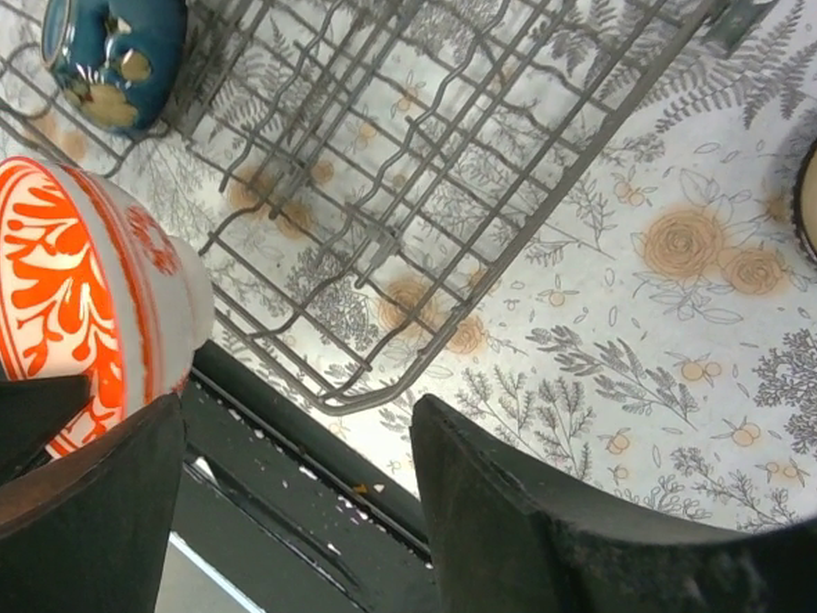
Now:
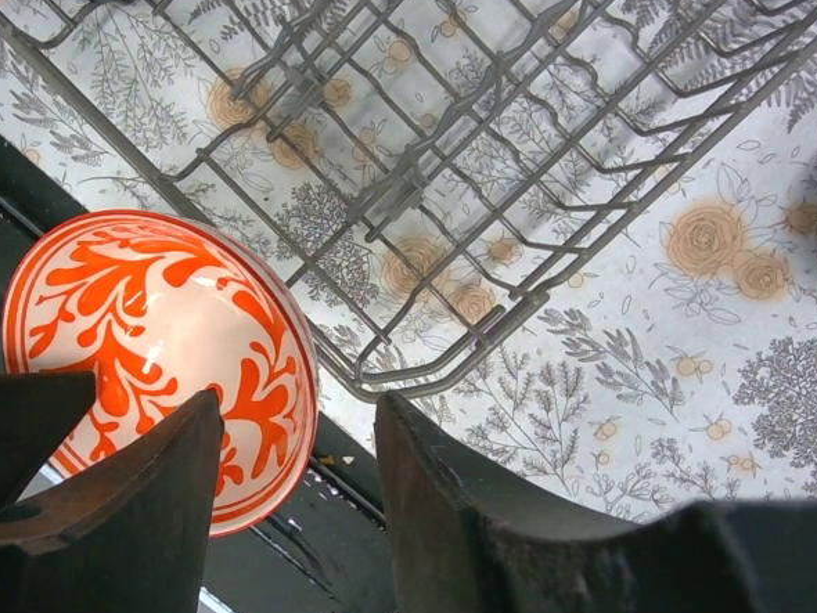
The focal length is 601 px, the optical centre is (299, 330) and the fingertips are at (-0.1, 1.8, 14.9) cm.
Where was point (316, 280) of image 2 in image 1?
[310, 324]
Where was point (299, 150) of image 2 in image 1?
[296, 222]
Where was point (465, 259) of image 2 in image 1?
[446, 293]
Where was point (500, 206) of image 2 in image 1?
[467, 241]
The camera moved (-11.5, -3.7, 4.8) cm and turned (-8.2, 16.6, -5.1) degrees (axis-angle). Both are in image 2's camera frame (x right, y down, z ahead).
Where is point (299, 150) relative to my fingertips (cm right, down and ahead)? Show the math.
In image 1: (296, 222)
Lens distortion: small
With the camera's turn undone = (296, 222) rotated by (8.2, -16.6, 5.1) degrees = (128, 115)
Parallax in x = 128 - 299 = -171 px
Pixels from centre = 128 - 299 = -171 px
Depth = (focal length × move right - pixels from centre × move ahead) / parallax = (601 × (-11.5) - (-171) × 4.8) / (-171) = (-6911.5 - (-820.8)) / (-171) = -6090.7 / (-171) = 35.6 cm
Right of the camera = (x - centre x) × depth / focal length = (299 - 299) × 35.6 / 601 = 0.0 cm
Down from the camera = (y - centre y) × depth / focal length = (150 - 330) × 35.6 / 601 = -10.7 cm
Offset = (right, down, depth) - fingertips = (0.0, -10.7, 35.6) - (-0.1, 1.8, 14.9) = (0.1, -12.5, 20.7) cm
Between the fingers? no
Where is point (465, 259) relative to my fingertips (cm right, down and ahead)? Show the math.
In image 1: (446, 293)
Lens distortion: small
With the camera's turn undone = (446, 293) rotated by (8.2, -16.6, 5.1) degrees = (276, 213)
Parallax in x = 276 - 465 = -189 px
Pixels from centre = 276 - 299 = -23 px
Depth = (focal length × move right - pixels from centre × move ahead) / parallax = (601 × (-11.5) - (-23) × 4.8) / (-189) = (-6911.5 - (-110.4)) / (-189) = -6801.1 / (-189) = 36.0 cm
Right of the camera = (x - centre x) × depth / focal length = (465 - 299) × 36.0 / 601 = 9.9 cm
Down from the camera = (y - centre y) × depth / focal length = (259 - 330) × 36.0 / 601 = -4.3 cm
Offset = (right, down, depth) - fingertips = (9.9, -4.3, 36.0) - (-0.1, 1.8, 14.9) = (10.0, -6.1, 21.1) cm
Between the fingers? no
